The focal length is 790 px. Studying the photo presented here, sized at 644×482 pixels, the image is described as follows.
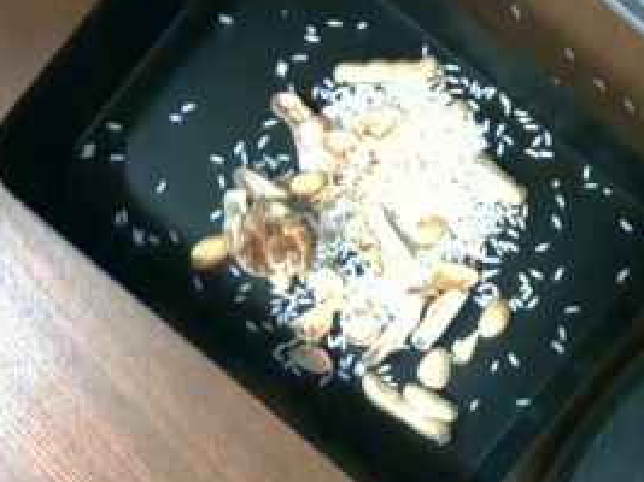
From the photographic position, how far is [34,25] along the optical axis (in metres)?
0.433

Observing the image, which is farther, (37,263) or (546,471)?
(37,263)

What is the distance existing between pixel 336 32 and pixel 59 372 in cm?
21.4

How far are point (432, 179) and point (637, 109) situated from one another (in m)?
0.104

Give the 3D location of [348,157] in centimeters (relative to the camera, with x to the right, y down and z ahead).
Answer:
(1.4, -4.0, 38.6)

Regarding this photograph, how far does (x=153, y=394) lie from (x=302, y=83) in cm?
16.7

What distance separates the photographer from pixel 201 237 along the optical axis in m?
0.402

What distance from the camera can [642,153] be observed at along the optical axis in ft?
1.083

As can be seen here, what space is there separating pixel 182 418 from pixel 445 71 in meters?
0.210

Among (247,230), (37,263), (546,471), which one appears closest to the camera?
(546,471)

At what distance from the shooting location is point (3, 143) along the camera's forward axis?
39.2 cm

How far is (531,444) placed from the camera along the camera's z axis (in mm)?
337

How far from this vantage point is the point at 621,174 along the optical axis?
1.151 ft

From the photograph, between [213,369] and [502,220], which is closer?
[502,220]

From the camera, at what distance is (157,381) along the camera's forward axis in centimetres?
40.3

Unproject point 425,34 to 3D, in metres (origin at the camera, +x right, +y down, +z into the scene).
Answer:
(0.051, -0.099, 0.381)

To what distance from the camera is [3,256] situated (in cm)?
42.7
